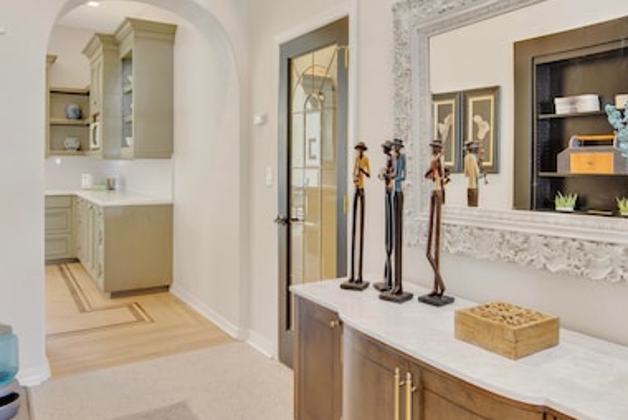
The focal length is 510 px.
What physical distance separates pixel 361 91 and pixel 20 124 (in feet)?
6.82

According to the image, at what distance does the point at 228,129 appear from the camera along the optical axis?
12.9ft

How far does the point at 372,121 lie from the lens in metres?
2.52

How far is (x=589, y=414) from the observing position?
115 cm

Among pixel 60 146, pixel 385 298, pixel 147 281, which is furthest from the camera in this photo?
pixel 60 146

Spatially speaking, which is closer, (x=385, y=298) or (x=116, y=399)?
(x=385, y=298)

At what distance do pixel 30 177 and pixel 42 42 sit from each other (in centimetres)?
84

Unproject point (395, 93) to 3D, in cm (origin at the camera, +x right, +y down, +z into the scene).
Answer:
(38, -54, 229)

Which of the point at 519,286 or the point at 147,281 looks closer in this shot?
the point at 519,286

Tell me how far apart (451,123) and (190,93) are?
10.8ft

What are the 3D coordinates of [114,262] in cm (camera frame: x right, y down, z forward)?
(-187, 47, 497)

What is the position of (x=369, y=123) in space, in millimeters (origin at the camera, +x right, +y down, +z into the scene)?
(282, -445, 2546)

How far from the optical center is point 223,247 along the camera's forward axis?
4.10 m

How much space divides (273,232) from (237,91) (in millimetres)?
1100

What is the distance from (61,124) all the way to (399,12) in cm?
582

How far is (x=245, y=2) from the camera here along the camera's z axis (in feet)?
12.2

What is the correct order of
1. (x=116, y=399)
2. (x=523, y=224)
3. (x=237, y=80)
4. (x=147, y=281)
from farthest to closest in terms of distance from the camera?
(x=147, y=281) > (x=237, y=80) > (x=116, y=399) > (x=523, y=224)

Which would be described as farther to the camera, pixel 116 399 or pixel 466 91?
pixel 116 399

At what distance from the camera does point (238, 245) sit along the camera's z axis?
12.6 feet

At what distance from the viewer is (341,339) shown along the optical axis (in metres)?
2.04

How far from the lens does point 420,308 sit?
1974mm

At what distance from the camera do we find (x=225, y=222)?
4.06 metres

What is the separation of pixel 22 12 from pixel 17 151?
2.77 ft
